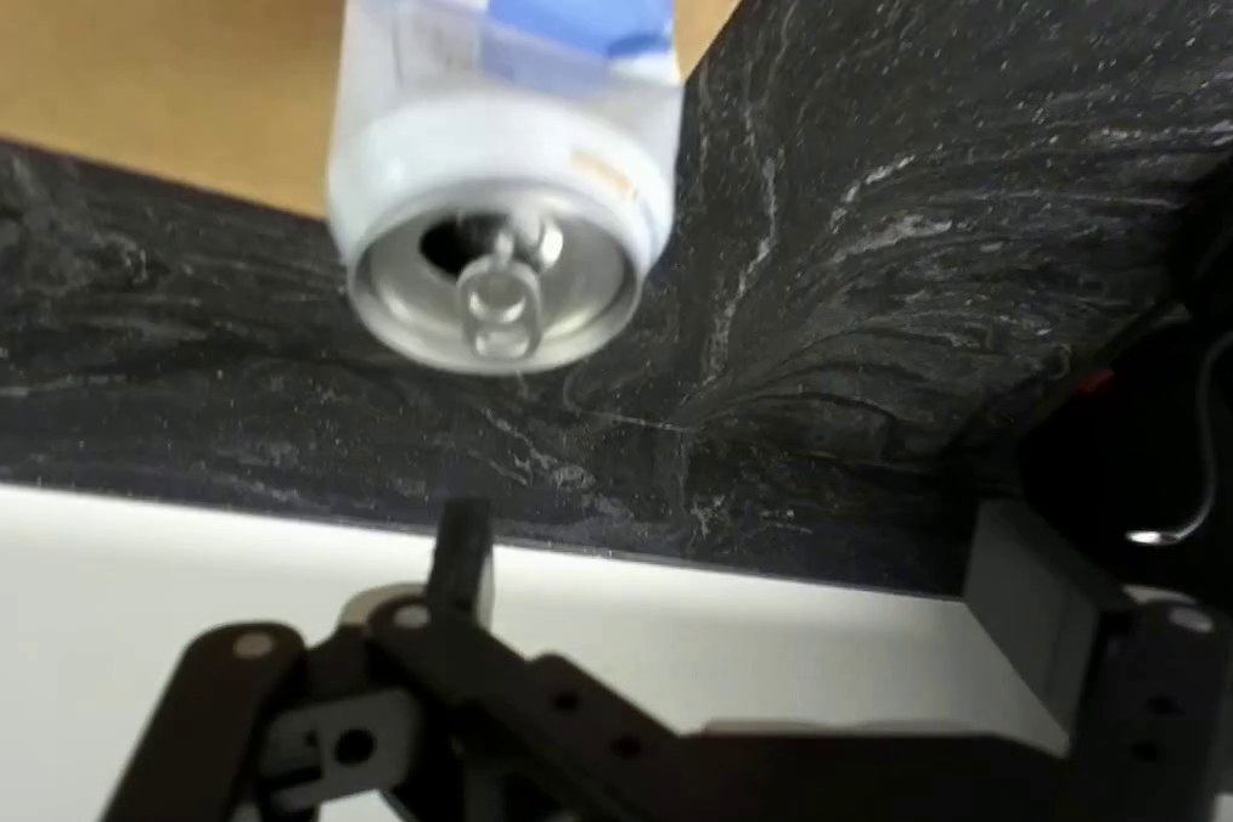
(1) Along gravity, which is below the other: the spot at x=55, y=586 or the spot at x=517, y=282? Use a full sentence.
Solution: The one that's lower is the spot at x=55, y=586.
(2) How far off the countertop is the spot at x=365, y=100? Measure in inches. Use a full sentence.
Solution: The spot at x=365, y=100 is 7.1 inches above the countertop.
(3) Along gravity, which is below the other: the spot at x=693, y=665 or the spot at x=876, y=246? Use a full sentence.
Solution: Of the spot at x=693, y=665 and the spot at x=876, y=246, the spot at x=876, y=246 is lower.
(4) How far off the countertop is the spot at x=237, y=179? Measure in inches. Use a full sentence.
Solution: Relative to the countertop, the height of the spot at x=237, y=179 is 3.3 inches.
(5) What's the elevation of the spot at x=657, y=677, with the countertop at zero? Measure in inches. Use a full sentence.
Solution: Measured up from the countertop, the spot at x=657, y=677 is at 6.7 inches.
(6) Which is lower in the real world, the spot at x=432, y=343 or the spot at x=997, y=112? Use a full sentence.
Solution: Of the spot at x=432, y=343 and the spot at x=997, y=112, the spot at x=997, y=112 is lower.
